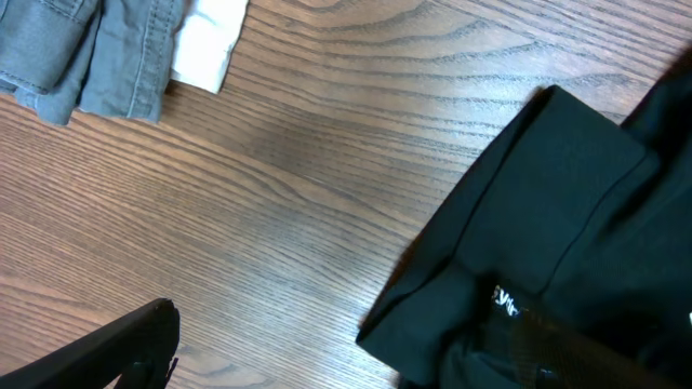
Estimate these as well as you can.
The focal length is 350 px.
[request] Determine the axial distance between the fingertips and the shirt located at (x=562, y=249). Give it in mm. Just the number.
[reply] 104
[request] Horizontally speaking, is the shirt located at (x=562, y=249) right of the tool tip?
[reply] yes
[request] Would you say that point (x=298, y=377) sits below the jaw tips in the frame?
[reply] yes
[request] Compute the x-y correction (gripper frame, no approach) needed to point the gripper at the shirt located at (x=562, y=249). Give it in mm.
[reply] 130 to the right; 49 down
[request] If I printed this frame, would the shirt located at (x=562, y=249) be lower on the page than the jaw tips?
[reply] no
